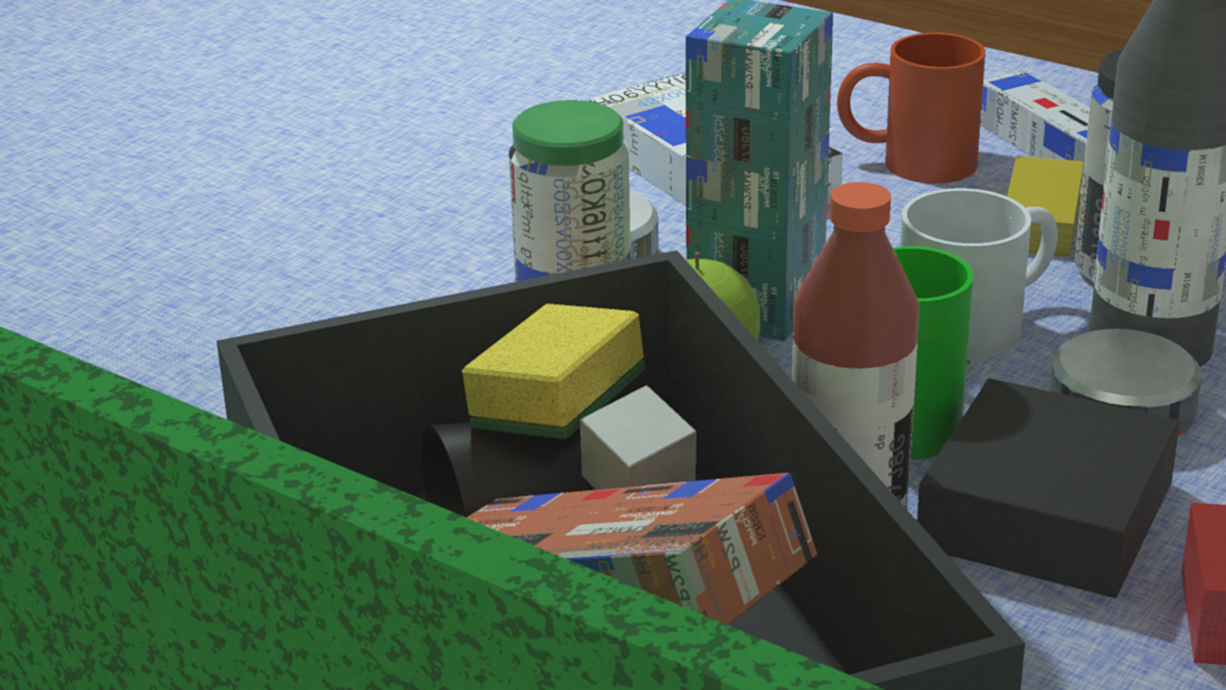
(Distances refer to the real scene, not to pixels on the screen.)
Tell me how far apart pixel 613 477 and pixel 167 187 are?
0.62 metres

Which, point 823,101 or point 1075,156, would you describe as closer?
point 823,101

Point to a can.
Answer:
(1129, 373)

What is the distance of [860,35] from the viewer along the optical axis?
1.77m

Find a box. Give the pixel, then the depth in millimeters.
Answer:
(760, 147), 1272 millimeters

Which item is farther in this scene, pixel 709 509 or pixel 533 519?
pixel 533 519

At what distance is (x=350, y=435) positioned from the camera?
1.15m

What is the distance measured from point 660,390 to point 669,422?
0.16 m

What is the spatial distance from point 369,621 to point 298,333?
0.52m

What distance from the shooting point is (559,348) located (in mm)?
1084

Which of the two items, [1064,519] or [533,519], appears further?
[1064,519]

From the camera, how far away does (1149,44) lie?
120.4cm

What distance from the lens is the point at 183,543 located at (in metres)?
0.65

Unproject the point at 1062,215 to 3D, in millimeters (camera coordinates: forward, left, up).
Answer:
(1419, -301, 87)

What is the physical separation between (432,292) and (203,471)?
77.8 cm

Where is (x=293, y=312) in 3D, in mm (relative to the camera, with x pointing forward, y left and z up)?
(1377, 208, 21)

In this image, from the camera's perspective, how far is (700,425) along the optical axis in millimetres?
1178

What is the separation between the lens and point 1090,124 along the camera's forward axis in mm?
1346

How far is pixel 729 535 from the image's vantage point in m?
0.90
